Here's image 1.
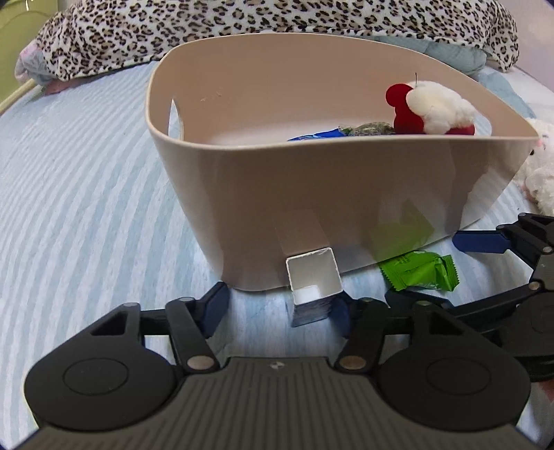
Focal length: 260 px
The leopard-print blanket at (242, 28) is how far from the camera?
442 mm.
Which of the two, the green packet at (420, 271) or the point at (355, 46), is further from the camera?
The point at (355, 46).
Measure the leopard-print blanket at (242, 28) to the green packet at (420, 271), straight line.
573 mm.
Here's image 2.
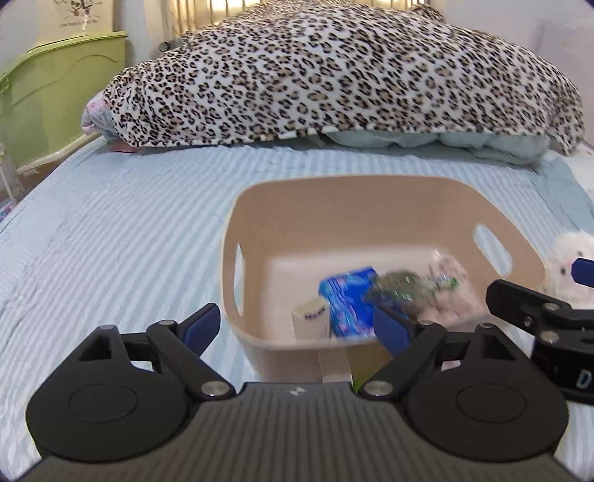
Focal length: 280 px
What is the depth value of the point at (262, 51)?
543 mm.
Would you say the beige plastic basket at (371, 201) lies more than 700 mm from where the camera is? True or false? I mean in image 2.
False.
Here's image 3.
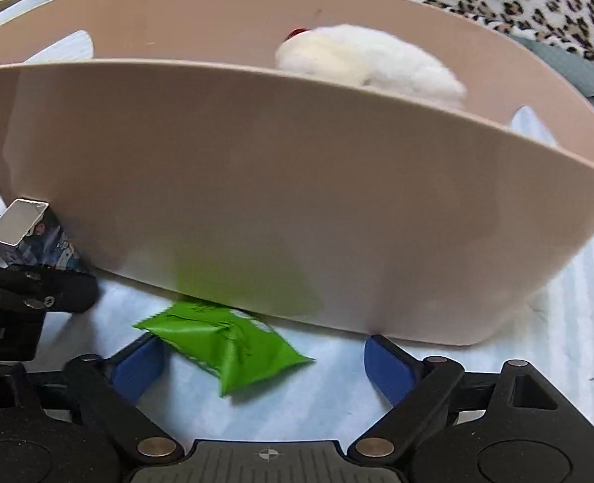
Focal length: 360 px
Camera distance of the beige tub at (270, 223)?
110 mm.
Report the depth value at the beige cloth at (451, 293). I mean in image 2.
241 mm.
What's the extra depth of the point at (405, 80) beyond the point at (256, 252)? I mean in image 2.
173 mm.
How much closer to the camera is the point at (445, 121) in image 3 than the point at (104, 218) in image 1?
118 mm.
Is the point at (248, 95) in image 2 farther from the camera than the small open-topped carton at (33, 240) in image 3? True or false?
True.
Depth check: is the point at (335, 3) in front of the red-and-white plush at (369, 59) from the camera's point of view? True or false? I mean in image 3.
False.
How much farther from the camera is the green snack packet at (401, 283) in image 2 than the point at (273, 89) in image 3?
179 mm.
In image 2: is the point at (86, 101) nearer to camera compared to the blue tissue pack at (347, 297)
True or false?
False.
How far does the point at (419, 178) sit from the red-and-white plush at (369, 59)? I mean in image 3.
59 mm.
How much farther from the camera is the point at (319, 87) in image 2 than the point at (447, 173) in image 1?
445 mm.
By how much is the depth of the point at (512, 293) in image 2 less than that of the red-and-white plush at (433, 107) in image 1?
32 mm.
